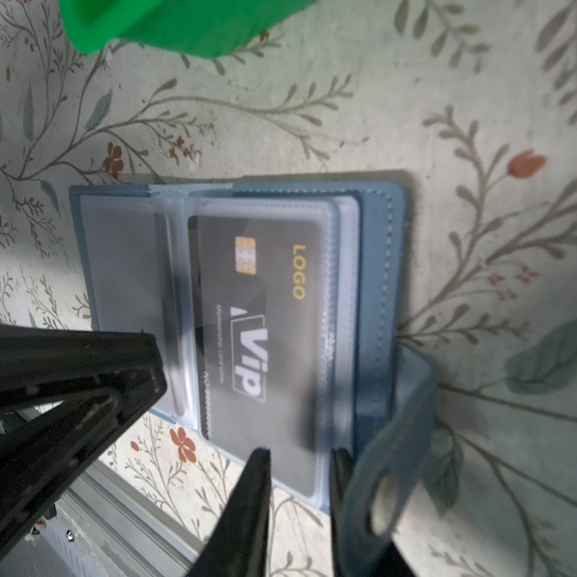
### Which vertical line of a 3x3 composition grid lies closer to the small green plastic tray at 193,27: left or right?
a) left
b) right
a

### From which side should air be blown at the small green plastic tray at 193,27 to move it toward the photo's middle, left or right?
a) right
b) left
b

